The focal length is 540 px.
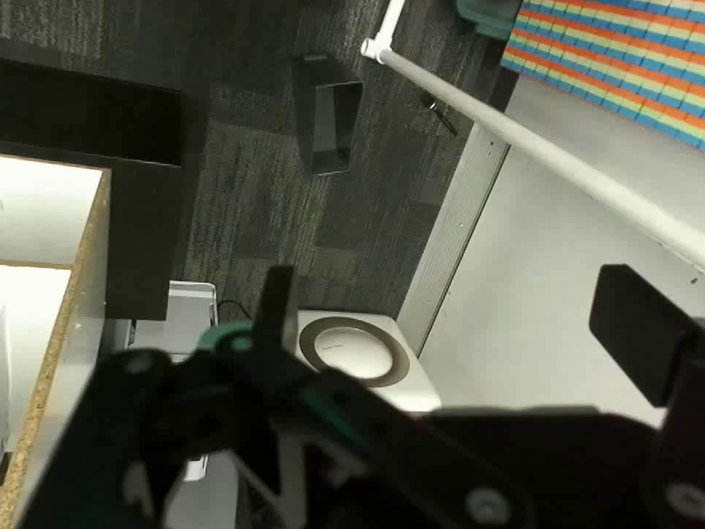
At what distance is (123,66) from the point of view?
3.422 feet

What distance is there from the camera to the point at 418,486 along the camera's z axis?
0.229ft

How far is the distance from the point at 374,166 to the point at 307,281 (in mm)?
350

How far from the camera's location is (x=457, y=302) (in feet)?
4.728

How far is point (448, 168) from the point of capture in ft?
4.301

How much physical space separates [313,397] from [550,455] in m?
0.039

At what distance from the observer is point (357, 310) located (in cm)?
148.7

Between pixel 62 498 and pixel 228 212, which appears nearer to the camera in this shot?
pixel 62 498

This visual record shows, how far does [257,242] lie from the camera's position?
131.0 cm

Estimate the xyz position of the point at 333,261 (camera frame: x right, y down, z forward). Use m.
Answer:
(-0.050, -0.007, 1.385)

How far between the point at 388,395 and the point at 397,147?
583 millimetres

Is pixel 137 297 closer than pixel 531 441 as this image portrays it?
No

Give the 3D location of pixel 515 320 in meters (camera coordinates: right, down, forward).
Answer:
(0.379, 0.130, 1.243)

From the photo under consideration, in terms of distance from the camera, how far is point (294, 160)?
1219 millimetres

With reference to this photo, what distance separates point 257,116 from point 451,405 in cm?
89.2

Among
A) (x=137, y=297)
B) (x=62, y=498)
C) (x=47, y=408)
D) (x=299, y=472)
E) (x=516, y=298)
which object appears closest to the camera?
(x=62, y=498)

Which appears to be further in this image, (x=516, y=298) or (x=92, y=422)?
(x=516, y=298)

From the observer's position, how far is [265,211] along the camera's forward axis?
4.170ft

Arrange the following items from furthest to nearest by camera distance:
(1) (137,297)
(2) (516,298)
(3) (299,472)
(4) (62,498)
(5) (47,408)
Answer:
1. (2) (516,298)
2. (1) (137,297)
3. (5) (47,408)
4. (3) (299,472)
5. (4) (62,498)

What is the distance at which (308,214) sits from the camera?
1301 mm

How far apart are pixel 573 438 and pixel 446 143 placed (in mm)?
1243

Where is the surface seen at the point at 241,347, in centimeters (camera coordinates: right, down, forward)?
(-2.3, 1.7, 11.2)

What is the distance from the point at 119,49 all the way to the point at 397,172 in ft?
2.085
